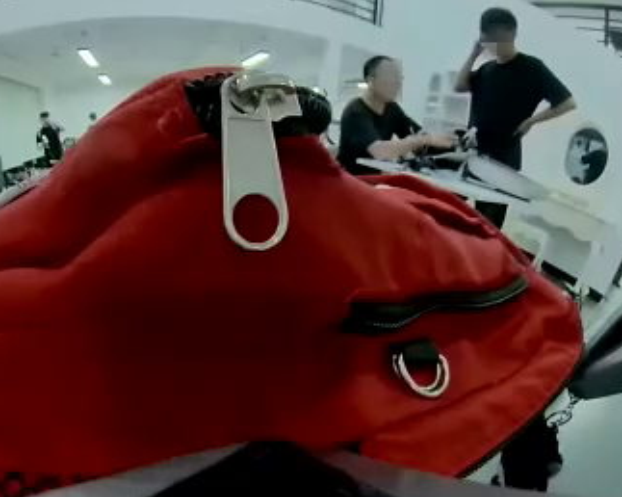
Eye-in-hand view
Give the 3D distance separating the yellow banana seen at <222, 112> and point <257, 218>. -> This photo doesn't show any yellow banana.
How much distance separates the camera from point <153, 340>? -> Depth: 78 mm.
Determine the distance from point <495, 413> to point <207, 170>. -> Just about 165 mm.
